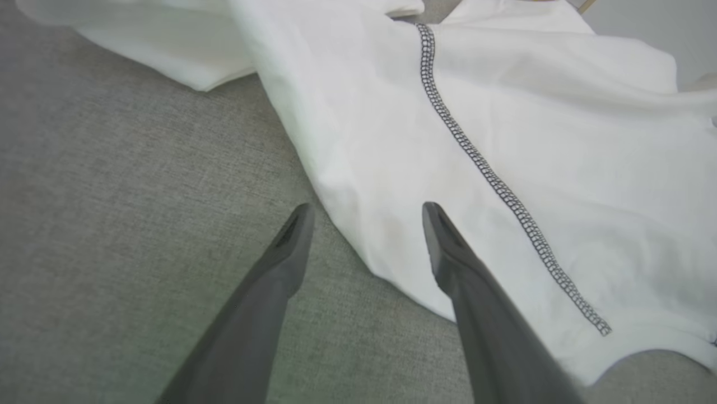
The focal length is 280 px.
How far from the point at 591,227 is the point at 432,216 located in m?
0.128

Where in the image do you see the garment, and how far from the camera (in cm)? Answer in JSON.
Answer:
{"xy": [503, 112], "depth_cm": 17.1}

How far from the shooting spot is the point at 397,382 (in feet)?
0.371

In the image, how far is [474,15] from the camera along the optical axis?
206 millimetres

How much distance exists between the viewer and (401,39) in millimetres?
154

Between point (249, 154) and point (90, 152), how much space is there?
6.3 cm

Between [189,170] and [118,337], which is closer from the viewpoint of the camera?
[118,337]

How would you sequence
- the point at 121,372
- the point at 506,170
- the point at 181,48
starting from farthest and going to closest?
the point at 506,170
the point at 181,48
the point at 121,372

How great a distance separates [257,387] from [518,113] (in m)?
0.196

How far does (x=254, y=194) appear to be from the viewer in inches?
4.77

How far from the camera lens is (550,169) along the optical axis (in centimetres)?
16.7

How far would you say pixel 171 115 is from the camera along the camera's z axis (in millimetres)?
122

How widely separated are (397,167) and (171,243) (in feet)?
0.349

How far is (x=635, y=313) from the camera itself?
0.150 metres

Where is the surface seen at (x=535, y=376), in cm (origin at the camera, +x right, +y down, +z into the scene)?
(3.4, 3.6, 5.1)

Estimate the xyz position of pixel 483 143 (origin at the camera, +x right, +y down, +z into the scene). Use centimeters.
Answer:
(7.4, -2.8, 16.1)

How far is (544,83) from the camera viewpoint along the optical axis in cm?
17.8

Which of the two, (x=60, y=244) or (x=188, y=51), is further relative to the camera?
(x=188, y=51)
